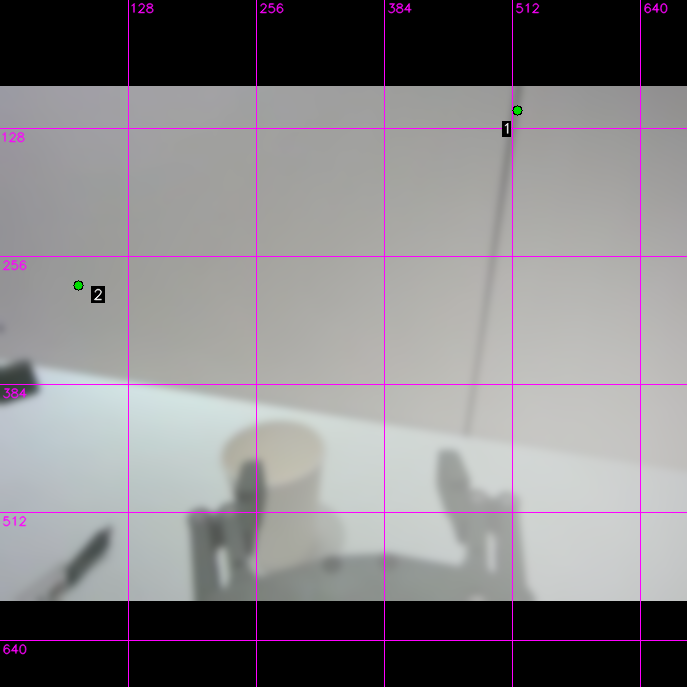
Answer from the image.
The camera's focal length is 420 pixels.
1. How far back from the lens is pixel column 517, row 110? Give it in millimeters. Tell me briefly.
390 mm or so.
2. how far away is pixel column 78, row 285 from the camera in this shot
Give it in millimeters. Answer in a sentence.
Its depth is about 614 mm.
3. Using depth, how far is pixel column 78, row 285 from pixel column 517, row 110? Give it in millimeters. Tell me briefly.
607 mm
